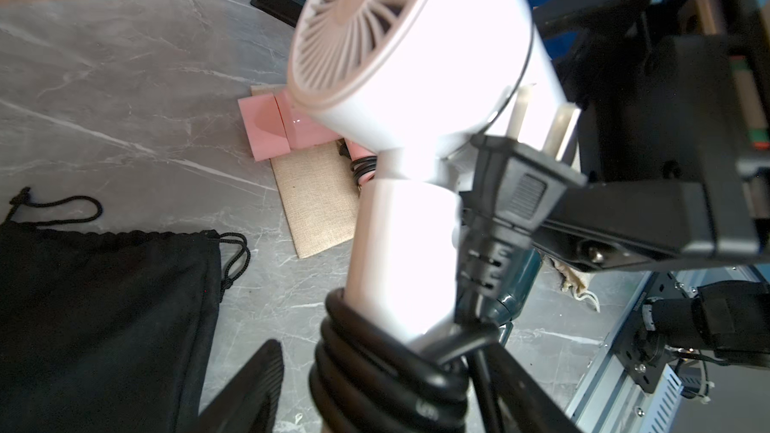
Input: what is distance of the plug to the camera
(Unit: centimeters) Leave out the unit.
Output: 7.4
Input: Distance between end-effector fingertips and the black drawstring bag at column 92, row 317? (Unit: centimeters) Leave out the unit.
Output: 24.9
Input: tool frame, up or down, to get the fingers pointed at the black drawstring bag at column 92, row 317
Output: down
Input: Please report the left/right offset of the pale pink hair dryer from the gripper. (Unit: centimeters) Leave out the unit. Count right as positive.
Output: -12.2
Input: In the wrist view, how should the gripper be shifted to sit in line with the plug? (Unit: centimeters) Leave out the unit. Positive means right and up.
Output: [3.4, 5.5]
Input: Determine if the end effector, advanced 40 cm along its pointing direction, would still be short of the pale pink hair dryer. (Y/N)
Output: N
